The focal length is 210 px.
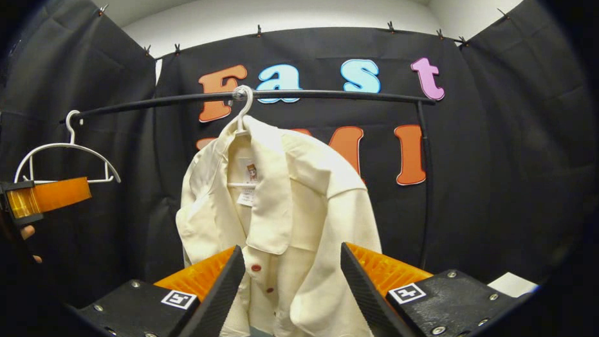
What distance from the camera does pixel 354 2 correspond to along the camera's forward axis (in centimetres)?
112.1

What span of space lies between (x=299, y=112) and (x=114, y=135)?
2.993ft

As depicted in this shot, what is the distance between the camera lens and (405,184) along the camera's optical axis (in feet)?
2.924

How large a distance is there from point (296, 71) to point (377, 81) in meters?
0.430

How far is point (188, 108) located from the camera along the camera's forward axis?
3.278 feet

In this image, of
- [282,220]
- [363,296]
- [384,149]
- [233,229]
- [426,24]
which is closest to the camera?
[363,296]

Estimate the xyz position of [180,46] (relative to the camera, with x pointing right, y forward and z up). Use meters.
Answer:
(-0.876, 1.074, 1.010)

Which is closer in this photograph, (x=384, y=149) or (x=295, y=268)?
(x=295, y=268)

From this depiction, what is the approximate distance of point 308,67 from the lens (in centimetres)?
96.9

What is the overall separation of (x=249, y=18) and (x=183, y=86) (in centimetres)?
80.7

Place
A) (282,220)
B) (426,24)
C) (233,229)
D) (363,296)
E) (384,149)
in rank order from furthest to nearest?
(426,24) > (384,149) > (233,229) > (282,220) > (363,296)

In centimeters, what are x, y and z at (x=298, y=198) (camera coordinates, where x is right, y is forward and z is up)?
(-0.1, 29.1, -4.9)

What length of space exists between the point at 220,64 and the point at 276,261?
3.896 ft

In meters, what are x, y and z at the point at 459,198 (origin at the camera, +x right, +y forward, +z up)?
(0.893, 0.884, -0.213)

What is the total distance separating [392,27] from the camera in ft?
3.293

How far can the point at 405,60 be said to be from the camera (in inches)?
36.51

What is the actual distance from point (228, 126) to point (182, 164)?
2.859ft

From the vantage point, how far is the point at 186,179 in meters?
0.414

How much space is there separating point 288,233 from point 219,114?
0.899 meters

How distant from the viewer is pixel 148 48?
877 millimetres

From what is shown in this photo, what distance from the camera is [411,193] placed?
35.15 inches

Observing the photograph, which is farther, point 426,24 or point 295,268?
point 426,24

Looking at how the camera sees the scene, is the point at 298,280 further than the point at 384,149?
No
